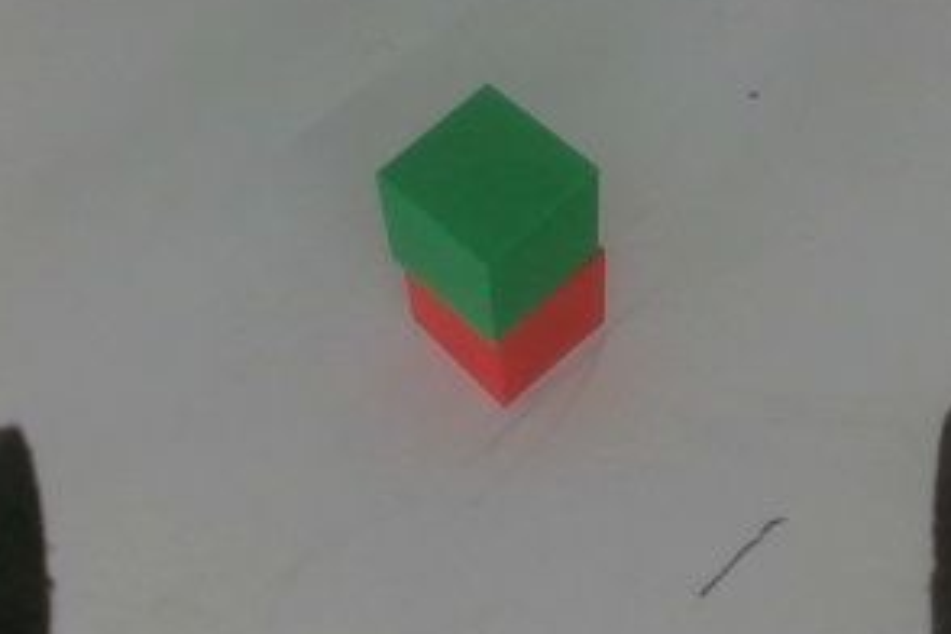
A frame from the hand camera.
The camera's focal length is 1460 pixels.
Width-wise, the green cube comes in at 0.069m.
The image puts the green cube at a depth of 0.456m.
